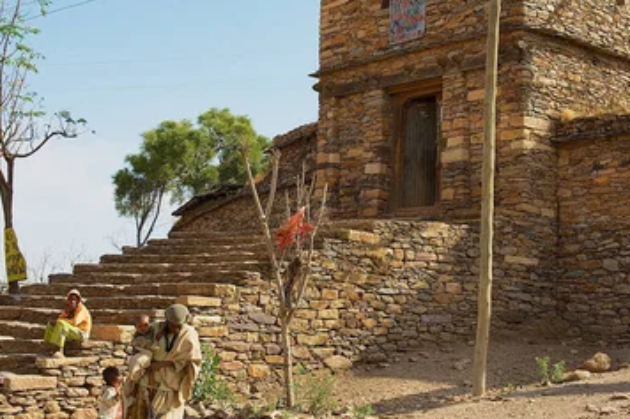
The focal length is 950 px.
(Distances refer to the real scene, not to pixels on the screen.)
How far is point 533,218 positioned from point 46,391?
7414 millimetres

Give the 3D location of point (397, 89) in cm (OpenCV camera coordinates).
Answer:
(137, -200, 1568)

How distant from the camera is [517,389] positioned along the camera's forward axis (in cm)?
1019

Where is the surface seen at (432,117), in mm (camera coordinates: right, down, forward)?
(1978, -1546, 15809)

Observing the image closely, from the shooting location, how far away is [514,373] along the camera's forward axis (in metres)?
11.7

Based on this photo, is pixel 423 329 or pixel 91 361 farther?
pixel 423 329

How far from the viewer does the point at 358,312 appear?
41.4 feet

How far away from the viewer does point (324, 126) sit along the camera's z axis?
16595 mm

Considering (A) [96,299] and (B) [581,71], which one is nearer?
(A) [96,299]

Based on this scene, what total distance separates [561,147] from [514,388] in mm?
5040

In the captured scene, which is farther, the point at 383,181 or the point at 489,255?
the point at 383,181

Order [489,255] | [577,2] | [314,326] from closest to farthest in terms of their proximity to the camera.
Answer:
1. [489,255]
2. [314,326]
3. [577,2]

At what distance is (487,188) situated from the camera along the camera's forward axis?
10.2 meters

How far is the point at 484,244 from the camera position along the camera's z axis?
1009cm

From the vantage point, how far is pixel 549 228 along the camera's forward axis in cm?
1426

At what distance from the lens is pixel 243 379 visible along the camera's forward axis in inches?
445

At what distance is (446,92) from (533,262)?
9.79ft

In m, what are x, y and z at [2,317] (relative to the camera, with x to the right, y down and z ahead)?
(-4.02, 1.39, 12.49)

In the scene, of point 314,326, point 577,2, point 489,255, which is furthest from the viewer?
point 577,2

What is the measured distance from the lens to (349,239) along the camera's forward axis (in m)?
12.6

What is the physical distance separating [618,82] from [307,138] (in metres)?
7.49

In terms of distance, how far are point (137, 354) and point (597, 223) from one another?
329 inches

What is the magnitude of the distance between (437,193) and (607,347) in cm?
375
